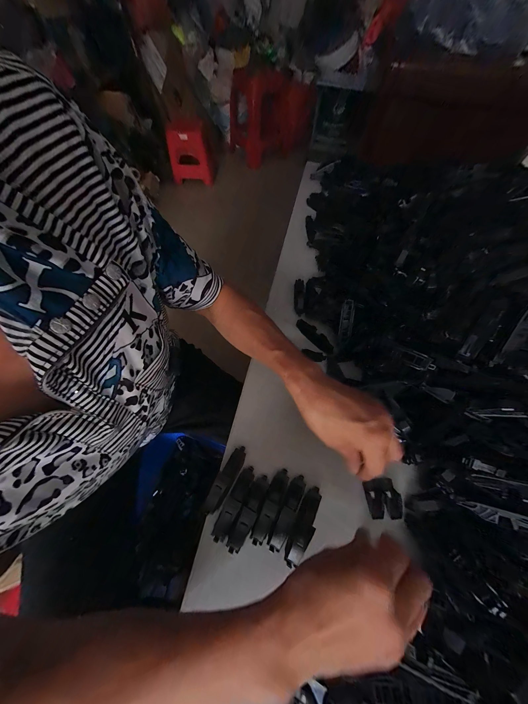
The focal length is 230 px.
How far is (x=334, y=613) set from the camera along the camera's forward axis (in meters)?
0.16

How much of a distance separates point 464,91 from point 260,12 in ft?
7.17

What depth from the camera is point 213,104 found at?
176.2 cm

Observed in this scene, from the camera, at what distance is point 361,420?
0.21 meters

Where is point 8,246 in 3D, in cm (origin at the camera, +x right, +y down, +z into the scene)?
(-14.2, -5.9, 12.7)

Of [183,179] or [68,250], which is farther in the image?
[183,179]

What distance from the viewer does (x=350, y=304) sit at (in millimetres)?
353

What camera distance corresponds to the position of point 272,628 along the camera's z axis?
16.5 centimetres

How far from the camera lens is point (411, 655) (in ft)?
0.69

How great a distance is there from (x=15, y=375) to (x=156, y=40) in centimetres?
242.7

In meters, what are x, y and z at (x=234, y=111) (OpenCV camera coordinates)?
(-0.217, -1.784, 1.682)

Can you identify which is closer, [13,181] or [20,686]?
[13,181]

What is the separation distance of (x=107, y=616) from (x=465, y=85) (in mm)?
943

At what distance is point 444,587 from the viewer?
22.8 centimetres

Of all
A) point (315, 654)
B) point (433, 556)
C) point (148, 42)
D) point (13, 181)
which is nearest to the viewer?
point (13, 181)

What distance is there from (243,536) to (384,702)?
0.17 metres

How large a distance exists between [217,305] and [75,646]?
34.4 cm

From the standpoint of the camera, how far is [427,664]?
20.3 cm

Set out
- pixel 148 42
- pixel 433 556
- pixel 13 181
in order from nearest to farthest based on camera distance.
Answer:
pixel 13 181 → pixel 433 556 → pixel 148 42

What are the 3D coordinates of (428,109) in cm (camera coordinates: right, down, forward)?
(36.3, -53.5, 50.0)

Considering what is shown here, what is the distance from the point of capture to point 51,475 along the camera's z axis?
0.19m

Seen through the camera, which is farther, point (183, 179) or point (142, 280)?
point (183, 179)

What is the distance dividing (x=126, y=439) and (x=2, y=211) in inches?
8.13
